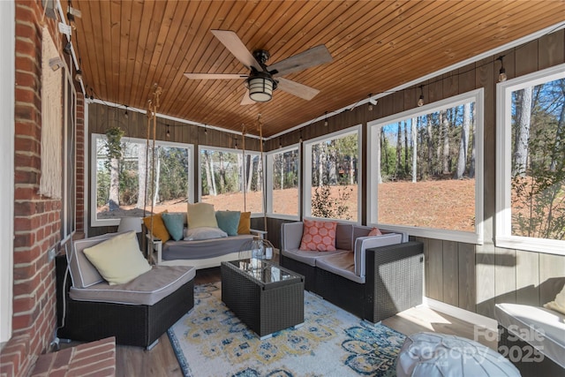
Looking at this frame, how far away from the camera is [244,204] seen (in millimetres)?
5570

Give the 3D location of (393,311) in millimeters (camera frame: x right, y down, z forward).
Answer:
(1162, 1287, 2842)

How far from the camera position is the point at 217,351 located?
223 centimetres

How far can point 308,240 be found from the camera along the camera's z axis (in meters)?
3.98

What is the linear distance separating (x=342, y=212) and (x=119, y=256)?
330cm

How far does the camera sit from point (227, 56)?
9.40 feet

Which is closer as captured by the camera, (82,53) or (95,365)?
(95,365)

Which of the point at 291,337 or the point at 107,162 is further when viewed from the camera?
the point at 107,162

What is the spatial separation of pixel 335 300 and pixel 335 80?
8.67ft

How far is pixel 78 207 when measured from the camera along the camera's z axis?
395 cm

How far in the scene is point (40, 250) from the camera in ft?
5.61

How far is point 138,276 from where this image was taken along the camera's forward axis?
2.58m

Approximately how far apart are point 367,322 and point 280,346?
38.3 inches

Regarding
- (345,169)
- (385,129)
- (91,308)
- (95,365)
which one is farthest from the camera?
(345,169)

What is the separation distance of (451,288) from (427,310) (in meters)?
0.37

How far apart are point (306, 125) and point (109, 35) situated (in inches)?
136

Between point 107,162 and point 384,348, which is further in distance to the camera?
point 107,162

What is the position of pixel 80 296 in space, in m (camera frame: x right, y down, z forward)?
(-1.69, 0.90, 2.27)

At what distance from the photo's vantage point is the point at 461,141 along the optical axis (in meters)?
3.07

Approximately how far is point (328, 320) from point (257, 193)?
395 centimetres

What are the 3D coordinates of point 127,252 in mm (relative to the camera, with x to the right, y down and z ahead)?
(-1497, 614, 2619)

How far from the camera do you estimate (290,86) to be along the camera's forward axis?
2814 mm

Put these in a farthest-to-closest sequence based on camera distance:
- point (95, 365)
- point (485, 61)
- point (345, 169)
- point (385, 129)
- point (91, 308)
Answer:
point (345, 169), point (385, 129), point (485, 61), point (91, 308), point (95, 365)
